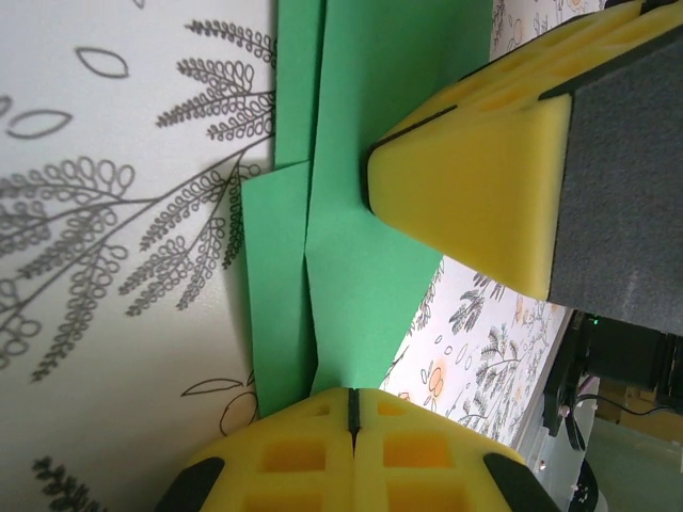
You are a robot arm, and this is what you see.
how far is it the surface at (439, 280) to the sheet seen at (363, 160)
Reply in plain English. Just about 6.0cm.
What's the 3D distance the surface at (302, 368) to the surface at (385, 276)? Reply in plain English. Roughly 3.1cm.
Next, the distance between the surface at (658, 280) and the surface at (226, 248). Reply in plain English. Close to 7.4cm.
